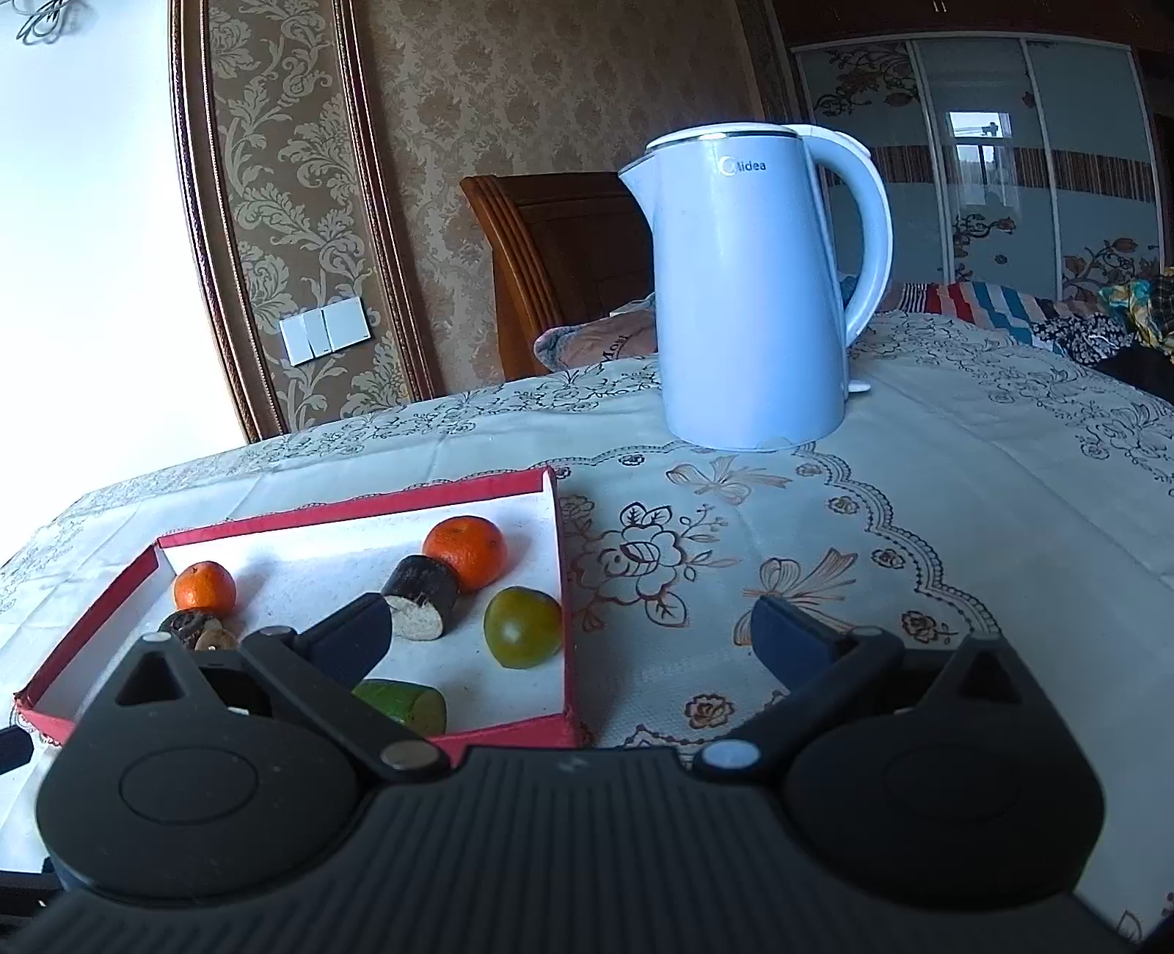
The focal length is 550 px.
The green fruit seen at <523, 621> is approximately 32 mm in width.
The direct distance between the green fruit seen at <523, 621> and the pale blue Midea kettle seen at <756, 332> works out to 254 mm.
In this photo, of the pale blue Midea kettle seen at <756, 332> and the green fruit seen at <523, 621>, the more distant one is the pale blue Midea kettle.
